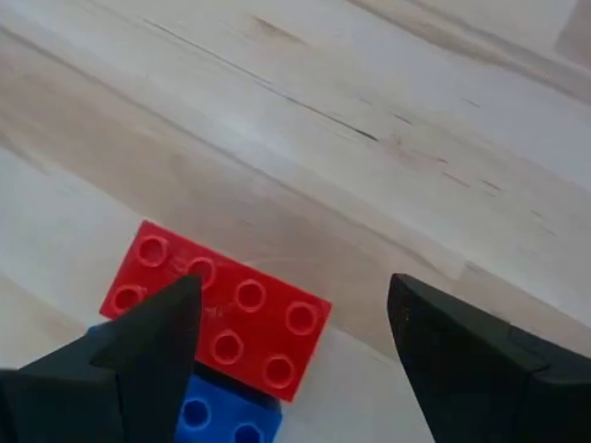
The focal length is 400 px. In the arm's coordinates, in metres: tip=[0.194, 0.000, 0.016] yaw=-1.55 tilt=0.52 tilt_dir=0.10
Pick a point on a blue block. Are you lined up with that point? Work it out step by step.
Blue block: at (222, 419)
Where the gripper would land: (297, 290)
Offset right in the image ~ -0.022 m
Offset up in the image ~ -0.037 m
Image right, in the arm's axes = (cos(yaw), sin(yaw)) = (cos(-1.55), sin(-1.55)) = (0.021, -1.000)
Image up, in the arm's axes = (-sin(yaw), cos(yaw)) = (1.000, 0.021)
Move = offset right * image right + offset up * image up = -0.022 * (0.021, -1.000) + (-0.037) * (1.000, 0.021) = (-0.037, 0.021) m
Goal = tip + move = (0.194, 0.000) + (-0.037, 0.021) = (0.157, 0.021) m
Length of the move = sqrt((-0.037)**2 + 0.021**2) = 0.043 m
Lined up (within 0.02 m)? 0.043 >= 0.02, so no
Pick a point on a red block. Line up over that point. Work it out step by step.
Red block: at (262, 319)
Where the gripper would land: (297, 290)
Offset right in the image ~ -0.010 m
Offset up in the image ~ -0.009 m
Image right, in the arm's axes = (cos(yaw), sin(yaw)) = (cos(-1.55), sin(-1.55)) = (0.021, -1.000)
Image up, in the arm's axes = (-sin(yaw), cos(yaw)) = (1.000, 0.021)
Move = offset right * image right + offset up * image up = -0.010 * (0.021, -1.000) + (-0.009) * (1.000, 0.021) = (-0.009, 0.010) m
Goal = tip + move = (0.194, 0.000) + (-0.009, 0.010) = (0.185, 0.010) m
Length of the move = sqrt((-0.009)**2 + 0.010**2) = 0.013 m
Already lined up (within 0.02 m)? 0.013 < 0.02, so yes
